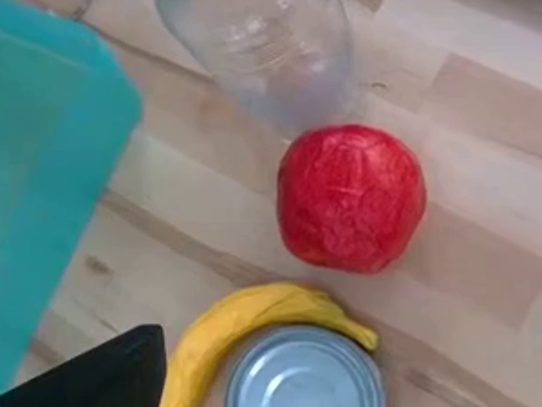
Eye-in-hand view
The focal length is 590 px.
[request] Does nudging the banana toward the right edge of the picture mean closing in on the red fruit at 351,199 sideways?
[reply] yes
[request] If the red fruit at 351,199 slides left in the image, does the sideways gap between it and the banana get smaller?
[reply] yes
